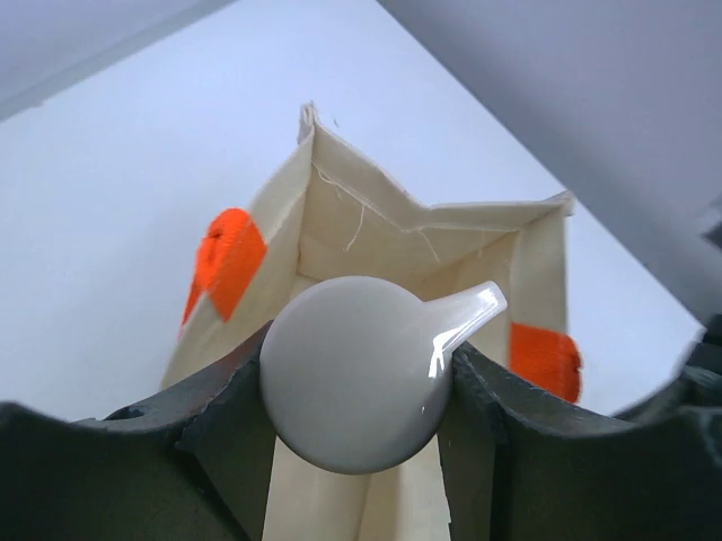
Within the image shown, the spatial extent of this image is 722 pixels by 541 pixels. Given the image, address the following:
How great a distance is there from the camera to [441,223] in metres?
0.234

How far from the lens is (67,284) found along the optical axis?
1.319 feet

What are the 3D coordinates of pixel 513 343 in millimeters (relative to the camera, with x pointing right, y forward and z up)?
(79, 228, -35)

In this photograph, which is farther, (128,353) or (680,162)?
(680,162)

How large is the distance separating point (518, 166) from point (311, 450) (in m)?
0.485

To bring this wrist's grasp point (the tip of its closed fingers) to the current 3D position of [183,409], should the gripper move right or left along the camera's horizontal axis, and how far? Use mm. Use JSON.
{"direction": "left", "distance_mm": 31}

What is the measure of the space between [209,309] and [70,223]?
327 mm

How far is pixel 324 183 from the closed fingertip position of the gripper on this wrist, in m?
0.103

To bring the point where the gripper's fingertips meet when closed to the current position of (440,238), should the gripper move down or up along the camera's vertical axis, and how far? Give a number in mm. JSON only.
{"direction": "up", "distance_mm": 38}

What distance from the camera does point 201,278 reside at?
0.180m

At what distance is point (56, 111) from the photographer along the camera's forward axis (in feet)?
1.470

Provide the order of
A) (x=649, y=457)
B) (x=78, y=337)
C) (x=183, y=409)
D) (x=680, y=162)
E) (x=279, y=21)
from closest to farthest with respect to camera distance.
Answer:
(x=649, y=457) < (x=183, y=409) < (x=78, y=337) < (x=680, y=162) < (x=279, y=21)

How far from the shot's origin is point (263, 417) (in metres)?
0.105

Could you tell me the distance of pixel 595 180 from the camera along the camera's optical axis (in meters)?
0.528

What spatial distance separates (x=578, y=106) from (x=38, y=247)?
1.881 feet

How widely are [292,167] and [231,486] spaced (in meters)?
0.154

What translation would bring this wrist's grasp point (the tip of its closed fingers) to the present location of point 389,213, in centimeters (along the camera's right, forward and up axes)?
(1.5, 9.2, 5.1)

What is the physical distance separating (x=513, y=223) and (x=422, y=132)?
12.47 inches

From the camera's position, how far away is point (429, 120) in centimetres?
51.4

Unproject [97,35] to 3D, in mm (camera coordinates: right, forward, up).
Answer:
(-285, 472, 259)

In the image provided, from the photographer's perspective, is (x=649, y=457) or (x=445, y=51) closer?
(x=649, y=457)

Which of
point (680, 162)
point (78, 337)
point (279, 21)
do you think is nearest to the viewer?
point (78, 337)

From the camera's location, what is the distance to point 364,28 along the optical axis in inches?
21.13

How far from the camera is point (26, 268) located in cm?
40.0

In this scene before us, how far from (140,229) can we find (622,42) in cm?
49.6

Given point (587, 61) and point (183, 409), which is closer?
point (183, 409)

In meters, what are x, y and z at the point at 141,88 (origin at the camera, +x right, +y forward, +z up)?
(-0.236, 0.469, 0.200)
